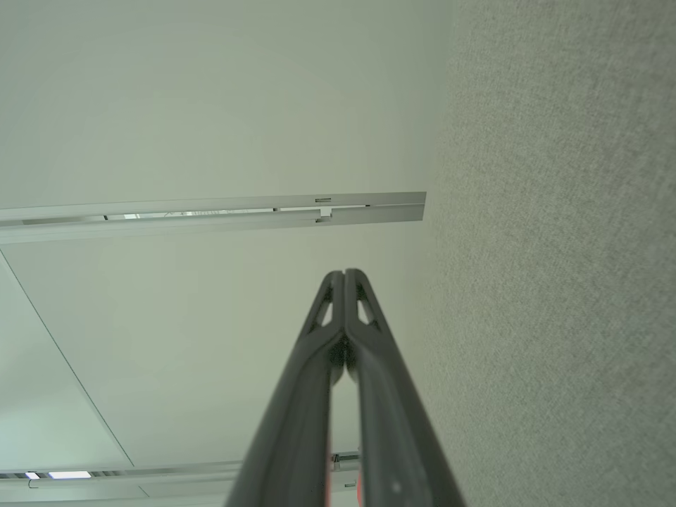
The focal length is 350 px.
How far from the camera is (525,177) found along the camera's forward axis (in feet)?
0.695

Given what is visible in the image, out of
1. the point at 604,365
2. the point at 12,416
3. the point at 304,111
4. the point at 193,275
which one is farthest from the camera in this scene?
the point at 12,416

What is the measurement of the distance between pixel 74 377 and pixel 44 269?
37.8 cm

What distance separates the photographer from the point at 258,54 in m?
0.619

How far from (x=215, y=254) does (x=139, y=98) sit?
361mm

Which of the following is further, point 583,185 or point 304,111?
point 304,111

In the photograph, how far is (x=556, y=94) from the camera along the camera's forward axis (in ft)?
0.601

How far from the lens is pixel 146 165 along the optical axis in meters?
0.713

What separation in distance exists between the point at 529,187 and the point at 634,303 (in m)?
0.091

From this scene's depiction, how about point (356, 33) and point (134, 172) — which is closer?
point (356, 33)

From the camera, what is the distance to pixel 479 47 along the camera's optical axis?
273 millimetres

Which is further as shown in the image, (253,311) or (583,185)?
(253,311)

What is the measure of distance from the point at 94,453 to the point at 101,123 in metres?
1.168

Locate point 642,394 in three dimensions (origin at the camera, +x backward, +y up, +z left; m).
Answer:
(-0.139, -0.057, -0.124)

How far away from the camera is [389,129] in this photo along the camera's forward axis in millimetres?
704

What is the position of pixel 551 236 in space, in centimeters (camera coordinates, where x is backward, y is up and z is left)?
(-18.9, 0.9, -11.6)

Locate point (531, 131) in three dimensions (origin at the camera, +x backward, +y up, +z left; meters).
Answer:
(-0.205, 0.072, -0.114)

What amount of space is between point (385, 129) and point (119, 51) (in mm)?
513

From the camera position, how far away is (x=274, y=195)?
767mm

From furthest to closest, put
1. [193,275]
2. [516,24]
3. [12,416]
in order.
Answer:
[12,416], [193,275], [516,24]

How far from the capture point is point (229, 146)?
0.705m

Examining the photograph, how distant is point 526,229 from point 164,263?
32.14 inches

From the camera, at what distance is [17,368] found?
3.119 feet
